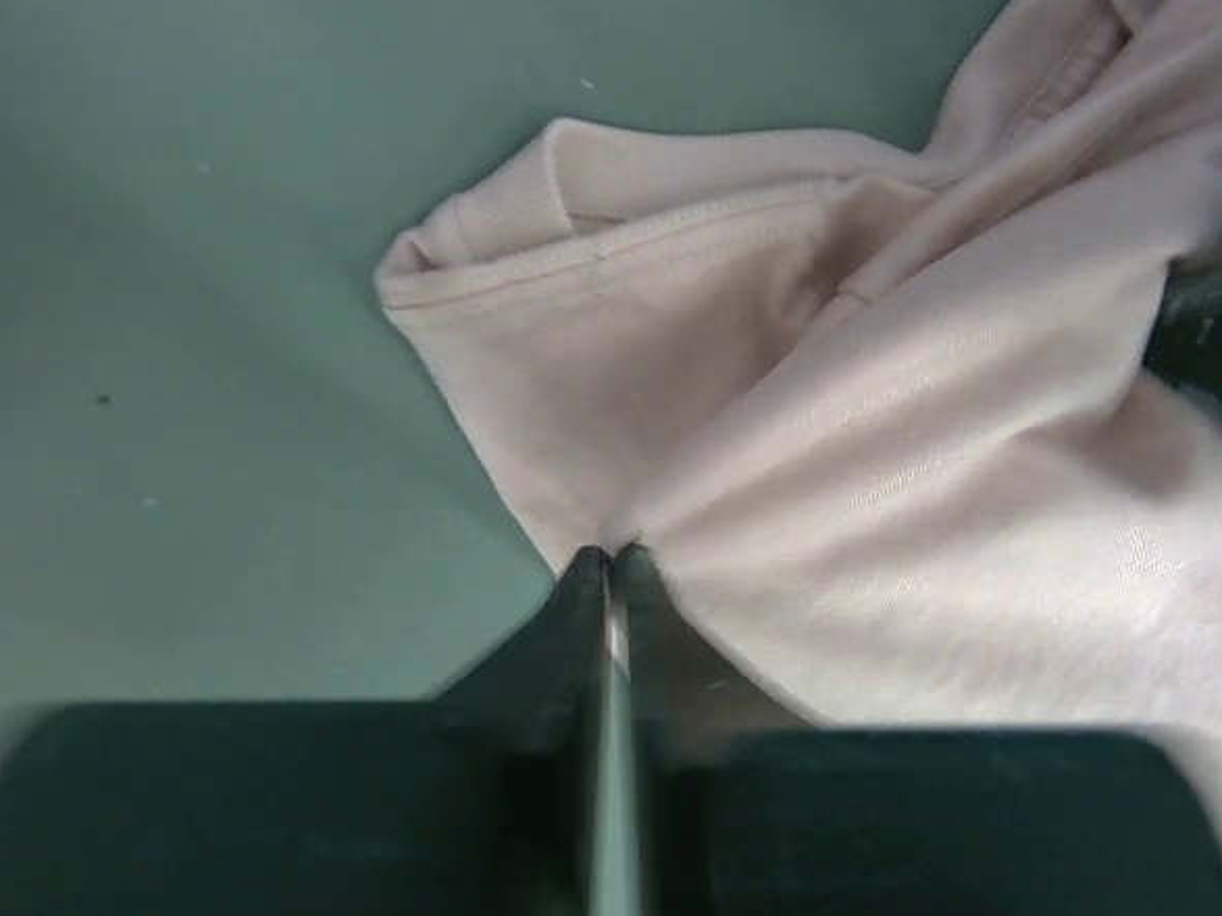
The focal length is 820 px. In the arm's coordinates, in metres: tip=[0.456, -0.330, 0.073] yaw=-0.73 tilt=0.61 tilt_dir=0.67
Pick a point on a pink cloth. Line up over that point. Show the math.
Pink cloth: pixel (827, 365)
Where the gripper would land: (594, 498)
Error right in the picture ~ 0.039 m
Error up in the picture ~ 0.035 m
Picture right, in the arm's axes = (cos(yaw), sin(yaw)) = (cos(-0.73), sin(-0.73)) = (0.745, -0.667)
Picture up, in the arm's axes = (-sin(yaw), cos(yaw)) = (0.667, 0.745)
Move = error right * picture right + error up * picture up = 0.039 * (0.745, -0.667) + 0.035 * (0.667, 0.745) = (0.052, 0.000) m
Target = tip + move = (0.456, -0.330) + (0.052, 0.000) = (0.508, -0.330) m
Distance to move = sqrt(0.052**2 + 0.000**2) = 0.052 m
Lined up to begin with (within 0.02 m)? 0.052 >= 0.02, so no
